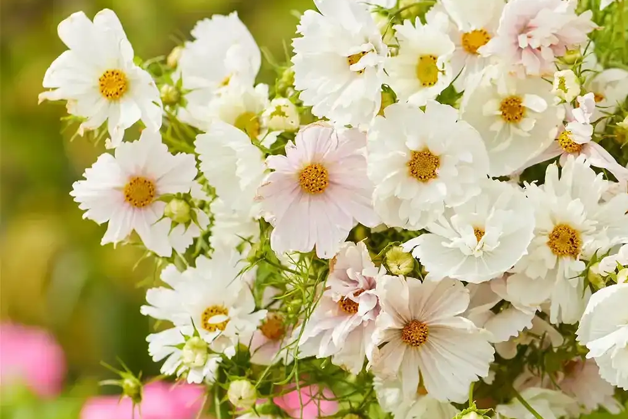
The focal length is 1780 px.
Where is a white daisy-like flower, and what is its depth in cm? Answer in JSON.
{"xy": [569, 238], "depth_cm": 87.3}
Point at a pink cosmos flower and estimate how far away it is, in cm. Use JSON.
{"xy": [317, 190], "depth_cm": 88.2}
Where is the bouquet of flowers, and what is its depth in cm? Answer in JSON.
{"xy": [474, 211], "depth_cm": 87.1}
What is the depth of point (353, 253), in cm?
88.6
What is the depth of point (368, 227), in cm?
90.0
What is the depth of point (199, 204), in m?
0.951
